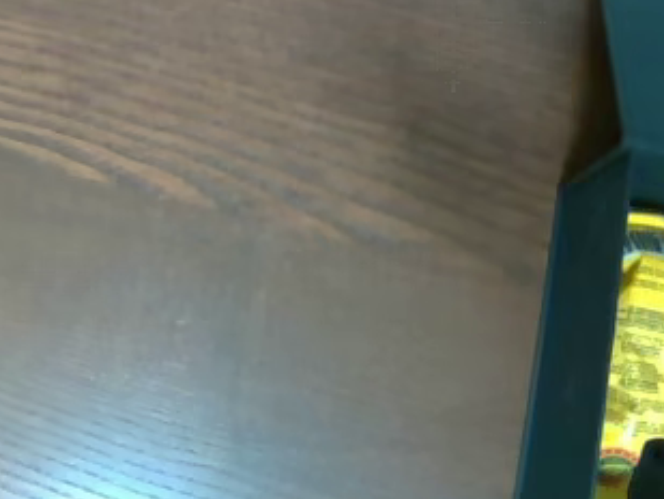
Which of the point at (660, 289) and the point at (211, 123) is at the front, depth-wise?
the point at (660, 289)
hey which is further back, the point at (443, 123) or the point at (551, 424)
the point at (443, 123)
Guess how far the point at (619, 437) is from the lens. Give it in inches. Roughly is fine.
13 inches
